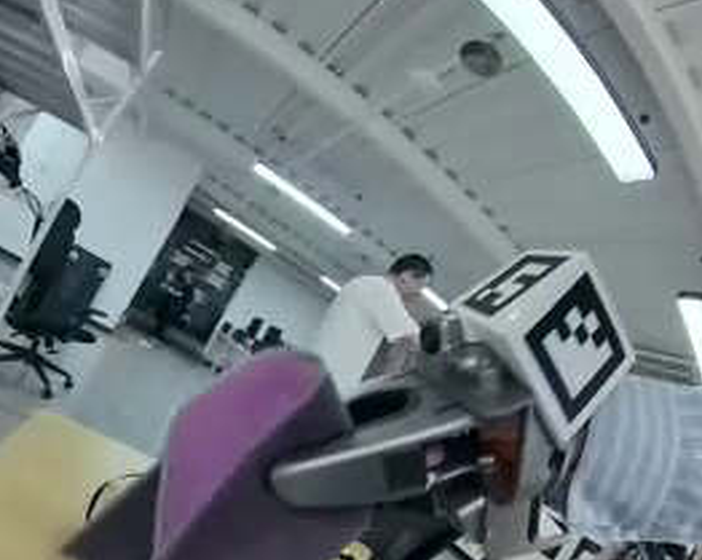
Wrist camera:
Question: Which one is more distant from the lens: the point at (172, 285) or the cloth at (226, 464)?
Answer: the point at (172, 285)

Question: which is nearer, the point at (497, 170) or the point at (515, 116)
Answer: the point at (515, 116)

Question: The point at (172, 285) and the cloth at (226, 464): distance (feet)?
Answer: 16.6 ft

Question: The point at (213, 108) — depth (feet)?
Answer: 13.9 ft

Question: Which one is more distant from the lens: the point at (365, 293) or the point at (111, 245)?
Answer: the point at (111, 245)

